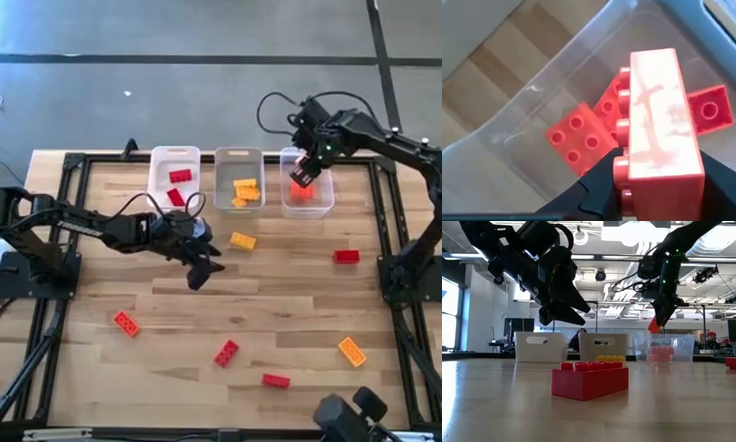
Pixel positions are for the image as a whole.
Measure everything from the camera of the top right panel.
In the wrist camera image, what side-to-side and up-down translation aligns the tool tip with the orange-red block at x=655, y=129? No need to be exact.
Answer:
left 0 cm, up 2 cm
